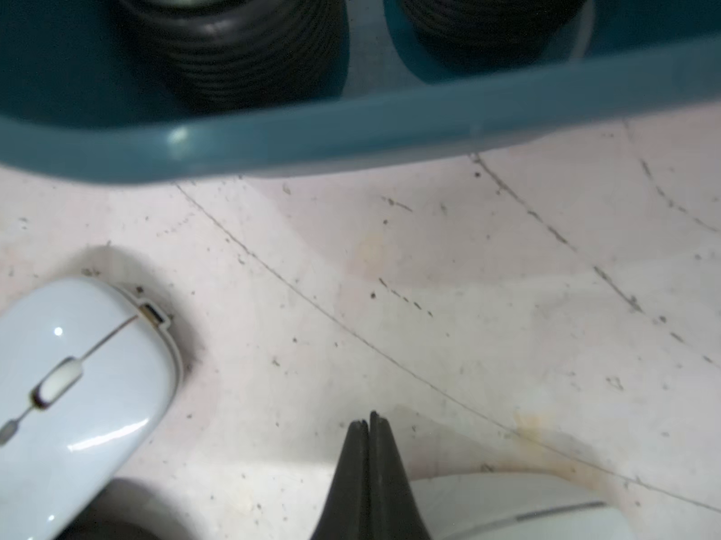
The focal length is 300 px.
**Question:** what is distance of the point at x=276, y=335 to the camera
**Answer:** 10.7 cm

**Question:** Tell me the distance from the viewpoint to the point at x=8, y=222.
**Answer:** 10.9 cm

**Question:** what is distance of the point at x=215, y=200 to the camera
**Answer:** 10.4 cm

